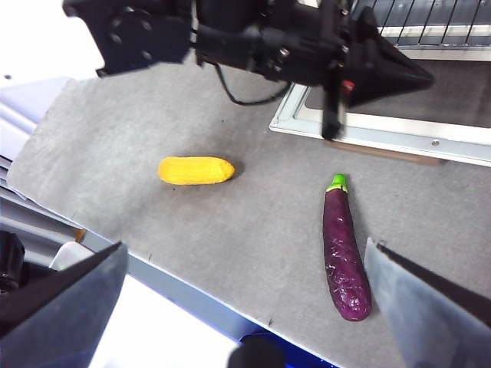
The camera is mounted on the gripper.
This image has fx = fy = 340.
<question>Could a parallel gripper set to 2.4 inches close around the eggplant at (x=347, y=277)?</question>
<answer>yes</answer>
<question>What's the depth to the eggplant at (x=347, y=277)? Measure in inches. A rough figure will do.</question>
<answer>That's 14 inches.</answer>
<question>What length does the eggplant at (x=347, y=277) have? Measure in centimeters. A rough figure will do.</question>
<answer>I make the eggplant at (x=347, y=277) about 15 centimeters.</answer>
